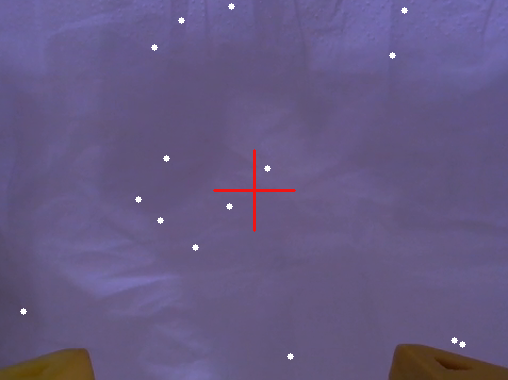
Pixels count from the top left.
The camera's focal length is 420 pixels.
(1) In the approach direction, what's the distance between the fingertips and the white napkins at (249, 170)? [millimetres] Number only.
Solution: 47
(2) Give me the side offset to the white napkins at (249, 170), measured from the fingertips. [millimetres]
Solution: right by 3
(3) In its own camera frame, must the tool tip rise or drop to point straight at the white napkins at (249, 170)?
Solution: up
